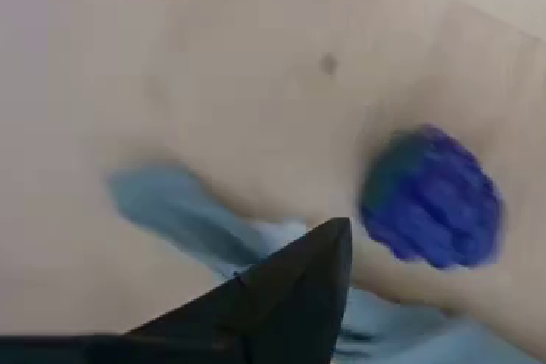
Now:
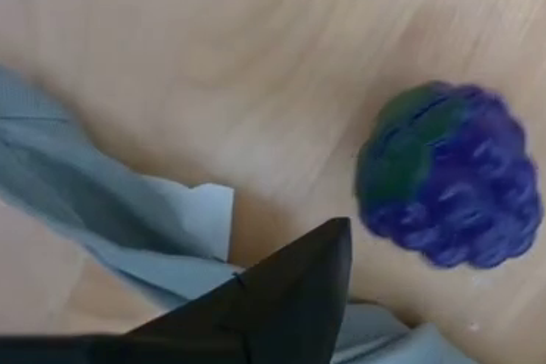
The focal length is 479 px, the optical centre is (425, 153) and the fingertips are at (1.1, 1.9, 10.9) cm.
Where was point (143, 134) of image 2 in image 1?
[245, 192]
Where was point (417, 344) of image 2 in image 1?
[457, 329]
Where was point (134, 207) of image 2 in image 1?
[243, 241]
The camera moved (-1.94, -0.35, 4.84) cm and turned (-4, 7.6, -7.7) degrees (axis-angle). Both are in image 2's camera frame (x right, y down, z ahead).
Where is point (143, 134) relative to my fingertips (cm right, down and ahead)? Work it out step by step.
Match in image 1: (245, 192)
Lens distortion: small
Corrected for the turn = (245, 192) rotated by (4, -7.6, 7.7) degrees = (167, 130)
Shift in x = 167 − 143 = 24 px
Pixels from centre = 167 − 425 = -258 px
Depth = (focal length × move right − pixels from centre × move ahead) ÷ shift = (479 × (-1.94) − (-258) × 4.84) ÷ 24 = (-929.26 − (-1248.72)) ÷ 24 = 319.46 ÷ 24 = 13.3 cm
Right of the camera = (x − centre x) × depth ÷ focal length = (143 − 425) × 13.3 ÷ 479 = -7.8 cm
Down from the camera = (y − centre y) × depth ÷ focal length = (134 − 153) × 13.3 ÷ 479 = -0.5 cm
Offset = (right, down, depth) − fingertips = (-7.8, -0.5, 13.3) − (1.1, 1.9, 10.9) = (-8.9, -2.4, 2.4) cm
Is that point where the fingertips would close? no
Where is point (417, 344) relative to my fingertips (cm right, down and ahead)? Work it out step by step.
Match in image 1: (457, 329)
Lens distortion: small
Corrected for the turn = (457, 329) rotated by (4, -7.6, 7.7) degrees = (372, 291)
Shift in y = 291 − 344 = -53 px
Pixels from centre = 291 − 153 = 138 px
Depth = (focal length × move down − pixels from centre × move ahead) ÷ shift = (479 × (-0.35) − 138 × 4.84) ÷ (-53) = (-167.65 − 667.92) ÷ (-53) = -835.57 ÷ (-53) = 15.8 cm
Right of the camera = (x − centre x) × depth ÷ focal length = (417 − 425) × 15.8 ÷ 479 = -0.3 cm
Down from the camera = (y − centre y) × depth ÷ focal length = (344 − 153) × 15.8 ÷ 479 = 6.3 cm
Offset = (right, down, depth) − fingertips = (-0.3, 6.3, 15.8) − (1.1, 1.9, 10.9) = (-1.4, 4.4, 4.9) cm
Is that point where the fingertips would close? no
